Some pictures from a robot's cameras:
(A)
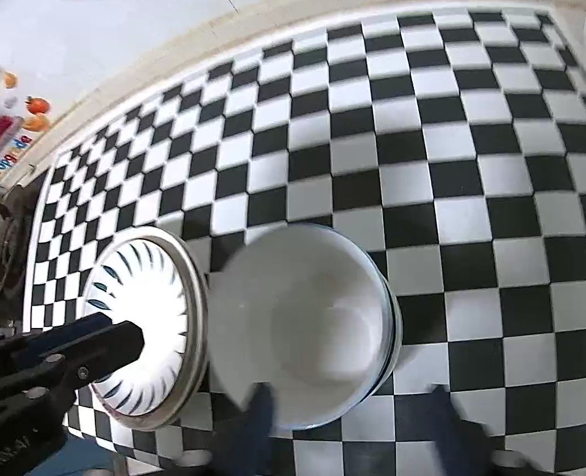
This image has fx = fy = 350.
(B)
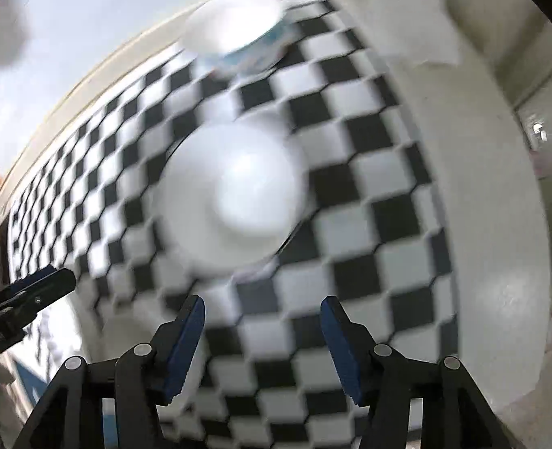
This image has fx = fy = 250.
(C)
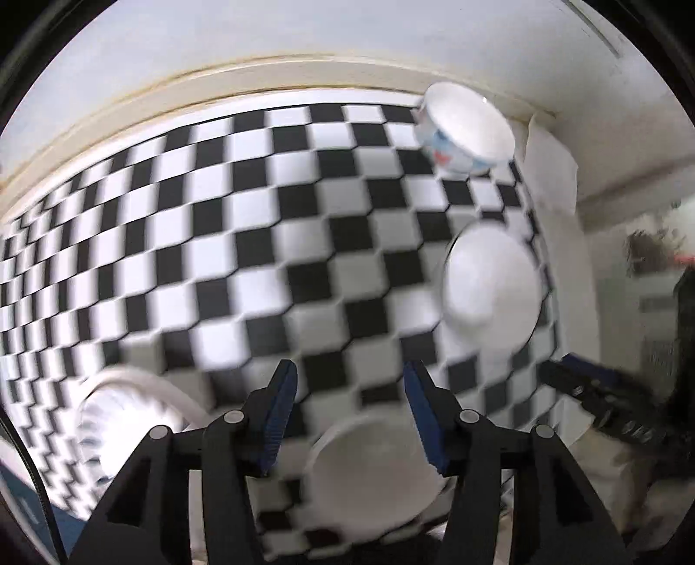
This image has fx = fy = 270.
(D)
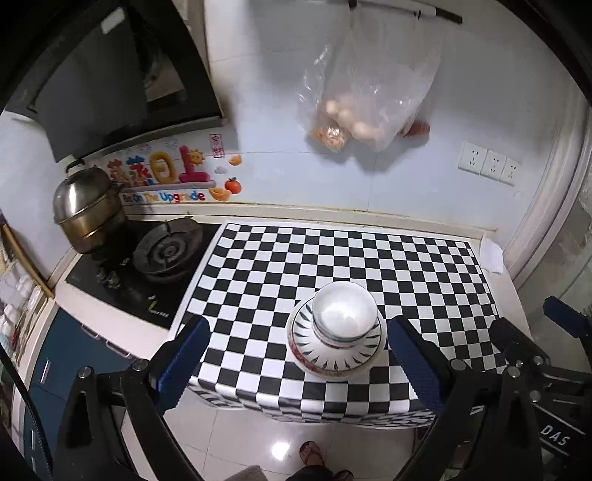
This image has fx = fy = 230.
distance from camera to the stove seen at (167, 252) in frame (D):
614 mm.
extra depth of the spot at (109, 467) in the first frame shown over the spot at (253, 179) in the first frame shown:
814 mm.
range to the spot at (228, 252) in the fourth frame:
639 mm.
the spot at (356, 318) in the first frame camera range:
248 mm.
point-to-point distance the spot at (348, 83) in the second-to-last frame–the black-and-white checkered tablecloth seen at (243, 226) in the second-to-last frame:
222 mm.
